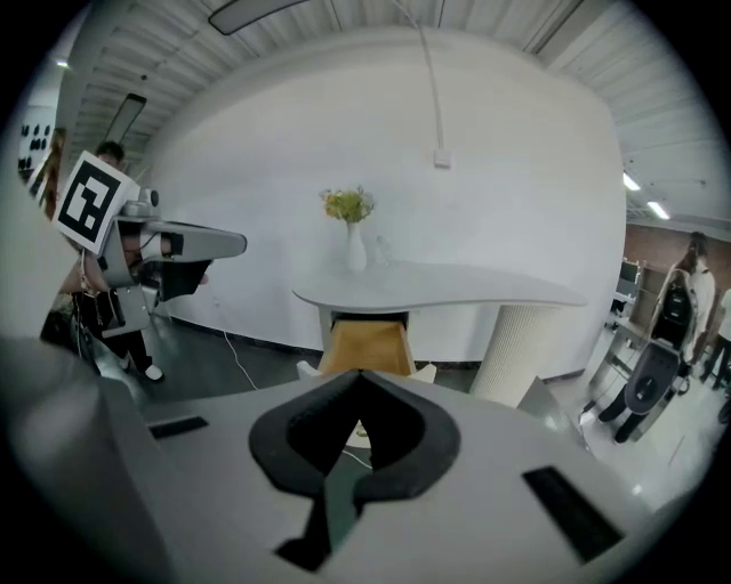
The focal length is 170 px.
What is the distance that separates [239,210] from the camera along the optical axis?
3.221ft

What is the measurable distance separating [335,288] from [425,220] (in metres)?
0.66

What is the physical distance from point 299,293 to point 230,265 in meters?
1.05

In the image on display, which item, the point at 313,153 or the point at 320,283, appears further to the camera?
the point at 313,153

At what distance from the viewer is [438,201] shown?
2.730 feet

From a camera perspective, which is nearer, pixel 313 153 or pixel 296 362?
pixel 313 153

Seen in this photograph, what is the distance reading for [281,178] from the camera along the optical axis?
89.2 centimetres

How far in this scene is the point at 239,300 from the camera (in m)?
1.19

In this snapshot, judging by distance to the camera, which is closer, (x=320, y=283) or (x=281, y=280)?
(x=320, y=283)

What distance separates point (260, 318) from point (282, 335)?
0.713ft

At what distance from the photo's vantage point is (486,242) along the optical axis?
0.85 meters

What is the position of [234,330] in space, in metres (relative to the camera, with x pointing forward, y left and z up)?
(1.296, 1.145, -0.369)

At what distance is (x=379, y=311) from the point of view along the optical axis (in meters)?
0.39

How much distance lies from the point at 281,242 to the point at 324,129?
736 millimetres

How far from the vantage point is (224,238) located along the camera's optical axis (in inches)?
5.57

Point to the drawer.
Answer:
[369, 348]

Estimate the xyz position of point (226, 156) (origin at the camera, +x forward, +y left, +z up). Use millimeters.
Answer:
(870, 1005, 964)

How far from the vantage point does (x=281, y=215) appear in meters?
0.96
